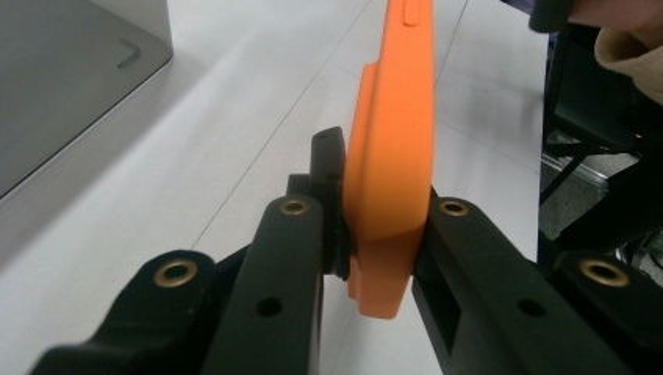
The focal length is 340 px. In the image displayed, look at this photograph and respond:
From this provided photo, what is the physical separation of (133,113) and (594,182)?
1.631 metres

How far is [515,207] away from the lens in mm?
258

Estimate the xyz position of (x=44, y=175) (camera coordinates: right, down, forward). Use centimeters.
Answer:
(-15.1, -0.6, 17.8)

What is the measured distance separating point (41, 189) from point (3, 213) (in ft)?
0.058

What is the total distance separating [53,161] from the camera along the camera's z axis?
18.2 cm

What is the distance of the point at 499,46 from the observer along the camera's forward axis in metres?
0.369

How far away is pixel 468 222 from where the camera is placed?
71mm

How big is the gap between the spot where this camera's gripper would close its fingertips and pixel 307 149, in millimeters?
129

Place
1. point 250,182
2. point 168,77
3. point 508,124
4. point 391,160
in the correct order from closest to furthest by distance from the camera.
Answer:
point 391,160, point 250,182, point 168,77, point 508,124

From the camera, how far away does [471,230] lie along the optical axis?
69 millimetres

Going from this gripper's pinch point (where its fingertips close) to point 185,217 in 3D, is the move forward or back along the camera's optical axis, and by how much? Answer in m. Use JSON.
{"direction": "forward", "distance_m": 0.079}

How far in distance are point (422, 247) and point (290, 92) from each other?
20.1 cm

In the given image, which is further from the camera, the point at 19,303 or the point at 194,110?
the point at 194,110

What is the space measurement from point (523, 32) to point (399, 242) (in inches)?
16.96

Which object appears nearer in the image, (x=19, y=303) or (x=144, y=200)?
(x=19, y=303)

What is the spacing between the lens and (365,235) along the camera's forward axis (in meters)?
0.076

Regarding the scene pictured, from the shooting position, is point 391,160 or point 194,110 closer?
point 391,160

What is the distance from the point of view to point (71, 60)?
21.4 centimetres

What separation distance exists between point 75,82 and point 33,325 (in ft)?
0.467

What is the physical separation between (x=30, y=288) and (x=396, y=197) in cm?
17.5

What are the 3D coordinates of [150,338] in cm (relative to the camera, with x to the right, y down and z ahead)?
(-2.4, 2.0, 4.6)

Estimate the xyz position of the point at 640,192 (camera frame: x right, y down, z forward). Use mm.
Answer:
(366, 6, 399)

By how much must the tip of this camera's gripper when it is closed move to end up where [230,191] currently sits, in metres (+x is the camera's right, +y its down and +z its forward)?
(-0.065, 0.007, 0.095)

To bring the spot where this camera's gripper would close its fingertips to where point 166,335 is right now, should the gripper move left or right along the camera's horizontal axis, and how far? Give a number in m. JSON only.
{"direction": "left", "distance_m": 0.027}

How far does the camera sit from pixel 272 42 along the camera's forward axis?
10.84 inches

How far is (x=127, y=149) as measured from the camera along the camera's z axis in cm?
19.7

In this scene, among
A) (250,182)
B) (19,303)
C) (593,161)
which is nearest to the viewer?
(19,303)
